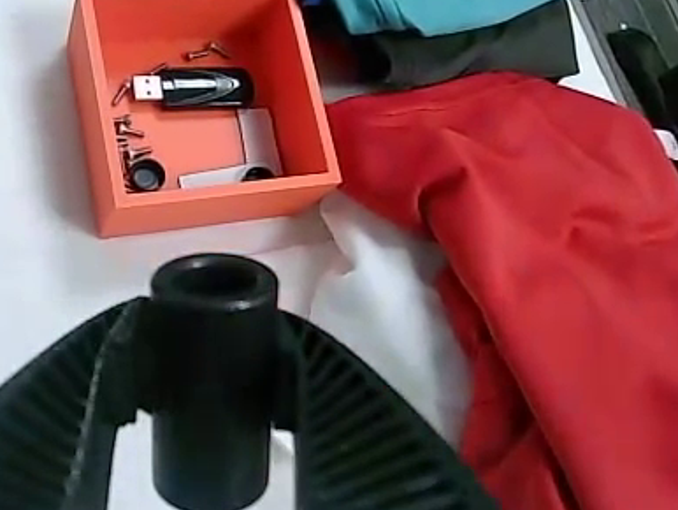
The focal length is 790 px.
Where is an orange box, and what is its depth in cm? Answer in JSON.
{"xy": [134, 27], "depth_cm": 36.8}
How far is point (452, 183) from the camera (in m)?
0.333
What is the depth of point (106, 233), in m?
0.348
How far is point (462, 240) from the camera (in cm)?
32.3
